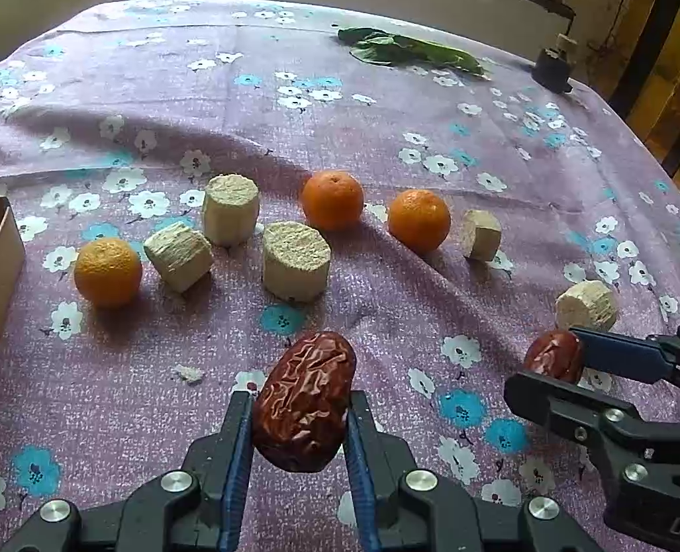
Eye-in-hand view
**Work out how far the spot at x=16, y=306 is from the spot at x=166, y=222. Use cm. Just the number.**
9.6

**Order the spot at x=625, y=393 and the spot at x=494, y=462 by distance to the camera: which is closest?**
spot at x=494, y=462

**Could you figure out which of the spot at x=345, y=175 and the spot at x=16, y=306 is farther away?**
spot at x=345, y=175

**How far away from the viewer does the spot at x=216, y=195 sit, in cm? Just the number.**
18.7

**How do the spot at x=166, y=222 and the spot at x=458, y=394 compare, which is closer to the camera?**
spot at x=458, y=394

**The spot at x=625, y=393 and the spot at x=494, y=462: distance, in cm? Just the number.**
11.1

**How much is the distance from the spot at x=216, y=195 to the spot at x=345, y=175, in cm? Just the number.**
7.3

